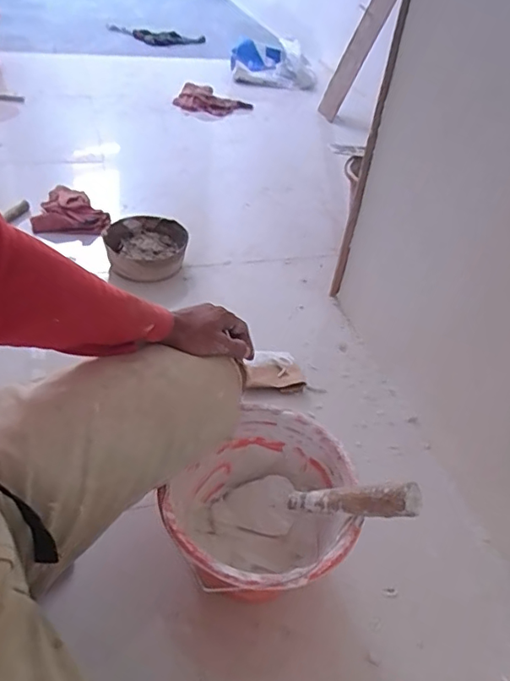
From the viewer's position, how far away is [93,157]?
2153 mm

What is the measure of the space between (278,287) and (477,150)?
0.510 m

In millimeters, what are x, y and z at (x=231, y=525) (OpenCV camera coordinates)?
(-33, 261, 735)

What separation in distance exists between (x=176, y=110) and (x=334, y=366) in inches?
60.32

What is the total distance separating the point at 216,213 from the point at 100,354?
54.36 inches

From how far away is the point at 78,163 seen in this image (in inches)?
84.95

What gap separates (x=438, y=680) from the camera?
609 millimetres

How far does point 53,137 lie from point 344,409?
6.149 feet

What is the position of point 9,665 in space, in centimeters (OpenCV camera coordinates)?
(-19.8, 26.2, 42.1)

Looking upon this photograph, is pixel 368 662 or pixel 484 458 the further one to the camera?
pixel 484 458

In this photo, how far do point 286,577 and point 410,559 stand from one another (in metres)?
0.284

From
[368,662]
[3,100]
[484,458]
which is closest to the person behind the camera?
[368,662]

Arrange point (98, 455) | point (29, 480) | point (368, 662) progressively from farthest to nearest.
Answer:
1. point (368, 662)
2. point (98, 455)
3. point (29, 480)

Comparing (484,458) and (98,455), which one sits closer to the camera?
(98,455)

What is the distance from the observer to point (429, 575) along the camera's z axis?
732 millimetres

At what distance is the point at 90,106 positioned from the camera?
211.7 cm

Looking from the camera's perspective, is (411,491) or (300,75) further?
(300,75)

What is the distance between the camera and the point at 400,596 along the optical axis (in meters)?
0.699

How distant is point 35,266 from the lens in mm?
485

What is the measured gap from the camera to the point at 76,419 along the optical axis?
1.784 ft

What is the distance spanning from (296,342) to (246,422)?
1.346 feet

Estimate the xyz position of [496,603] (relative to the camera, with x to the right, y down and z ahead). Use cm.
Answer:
(32.1, 35.0, 69.5)

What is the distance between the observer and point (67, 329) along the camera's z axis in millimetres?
543
